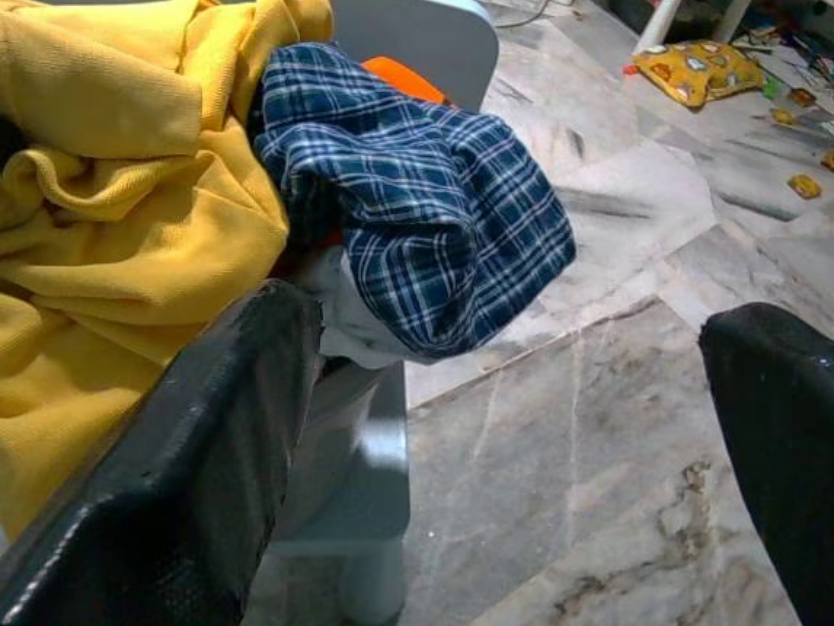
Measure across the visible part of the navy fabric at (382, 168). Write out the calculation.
Actual size ≈ 16.7 cm
Endpoints: (269, 64), (529, 302)
Size in the image = √((529 - 269)² + (302 - 64)²) = 352 px
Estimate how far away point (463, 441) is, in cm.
89.8
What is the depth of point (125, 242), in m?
0.23
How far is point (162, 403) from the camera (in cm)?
6.3
